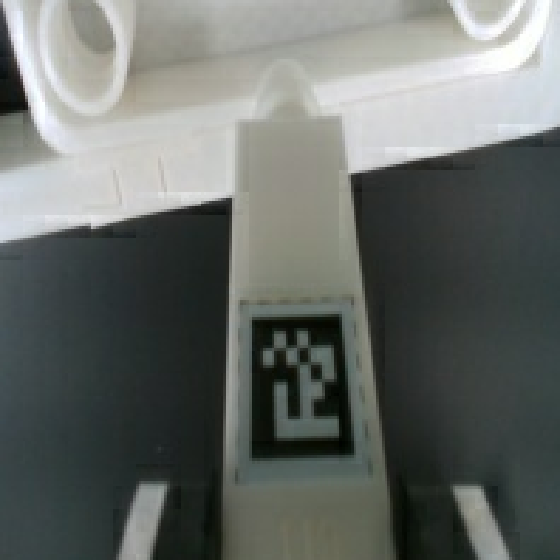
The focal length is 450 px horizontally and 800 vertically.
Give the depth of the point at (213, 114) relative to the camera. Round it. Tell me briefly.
Its depth is about 19 cm.
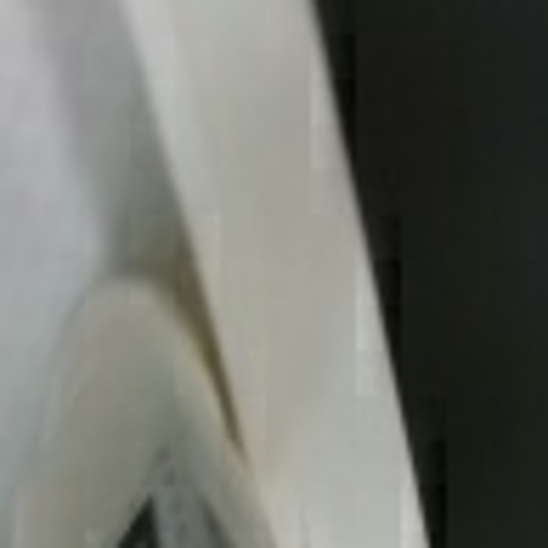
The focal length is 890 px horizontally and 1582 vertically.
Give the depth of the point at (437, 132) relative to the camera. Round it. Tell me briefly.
Its depth is about 19 cm.
